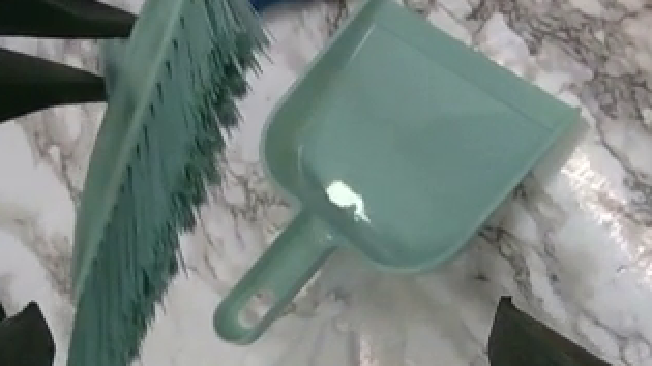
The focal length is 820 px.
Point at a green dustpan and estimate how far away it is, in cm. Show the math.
Position in the image: (404, 137)
Opposite edges: (222, 338), (477, 55)
Size in pixels = √((477 - 222)² + (338 - 55)²) = 381 px
Actual size ≈ 20.4 cm
Distance from the camera = focal length · actual size / size in pixels = 820 · 20.4 / 381 = 43.9 cm
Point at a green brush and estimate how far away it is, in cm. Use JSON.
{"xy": [179, 83], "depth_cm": 18.1}
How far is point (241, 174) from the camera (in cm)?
49.8
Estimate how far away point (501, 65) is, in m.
0.43
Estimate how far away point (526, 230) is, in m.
0.41
